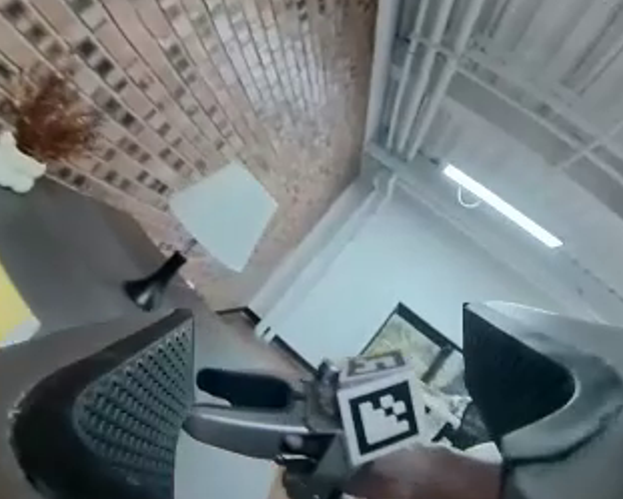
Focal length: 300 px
Prompt: Could you estimate how far the point at [211, 137] is from the camera in m?
Response: Roughly 1.17 m.

Prompt: Give the 3D distance separating the point at [593, 295] and the point at [263, 153]. (in m)
Response: Roughly 3.93 m.

Prompt: camera distance: the point at [457, 385] less than the point at [601, 65]? Reply YES or NO.
Response: NO.

Prompt: Find the depth of the point at [315, 209]. (in m)
Response: Roughly 3.33 m.

Prompt: Which sits closer to the camera, the point at [263, 153] or the point at [517, 199], in this frame?
Response: The point at [263, 153].

Prompt: depth of the point at [593, 295]
(in m)
Response: Roughly 2.85 m.

Prompt: How far off is the point at [601, 65] from the point at [315, 209] in m?
Response: Roughly 2.85 m.

